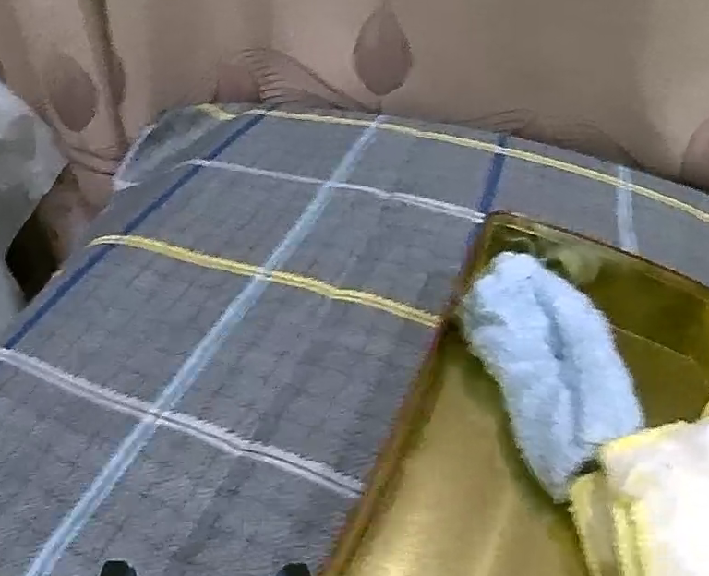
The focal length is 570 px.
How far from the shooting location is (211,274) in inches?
12.39

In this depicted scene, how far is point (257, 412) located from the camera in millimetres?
241

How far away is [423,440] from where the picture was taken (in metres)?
0.232

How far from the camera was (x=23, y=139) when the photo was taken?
623mm

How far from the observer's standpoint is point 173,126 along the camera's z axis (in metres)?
0.484

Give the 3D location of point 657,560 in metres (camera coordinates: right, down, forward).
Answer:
(0.115, 0.085, 0.166)

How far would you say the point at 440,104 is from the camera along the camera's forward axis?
480mm

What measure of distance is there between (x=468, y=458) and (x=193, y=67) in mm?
419

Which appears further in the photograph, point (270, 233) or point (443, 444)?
point (270, 233)

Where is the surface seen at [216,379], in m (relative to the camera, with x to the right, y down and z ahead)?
(-0.064, 0.042, 0.254)

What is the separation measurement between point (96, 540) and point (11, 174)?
644 millimetres

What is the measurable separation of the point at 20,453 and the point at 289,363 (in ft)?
0.434

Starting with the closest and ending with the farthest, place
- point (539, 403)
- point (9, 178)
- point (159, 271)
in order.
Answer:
point (539, 403) → point (159, 271) → point (9, 178)

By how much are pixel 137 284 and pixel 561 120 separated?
362mm

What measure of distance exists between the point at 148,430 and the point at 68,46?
0.366 m

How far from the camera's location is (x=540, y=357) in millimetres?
240

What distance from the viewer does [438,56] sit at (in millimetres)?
452

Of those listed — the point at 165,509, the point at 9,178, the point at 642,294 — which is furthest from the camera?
the point at 9,178

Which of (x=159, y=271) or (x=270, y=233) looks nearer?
(x=159, y=271)

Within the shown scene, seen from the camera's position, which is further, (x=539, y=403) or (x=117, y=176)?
(x=117, y=176)

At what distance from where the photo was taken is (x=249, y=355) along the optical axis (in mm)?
267

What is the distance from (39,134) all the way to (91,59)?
0.266 metres

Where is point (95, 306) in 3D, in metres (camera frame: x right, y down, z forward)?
(-0.142, 0.007, 0.291)
